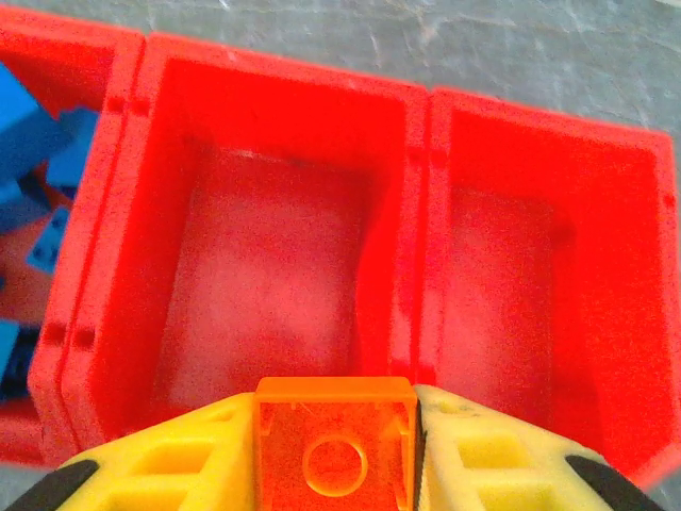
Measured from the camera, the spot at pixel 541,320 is 24.9 cm away.
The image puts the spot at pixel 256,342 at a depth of 22.3 cm.
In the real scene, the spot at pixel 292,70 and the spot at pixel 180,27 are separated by 13.1 cm, point to point.
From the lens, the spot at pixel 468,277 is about 24.9 cm away.
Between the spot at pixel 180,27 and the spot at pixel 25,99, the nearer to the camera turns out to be the spot at pixel 25,99.
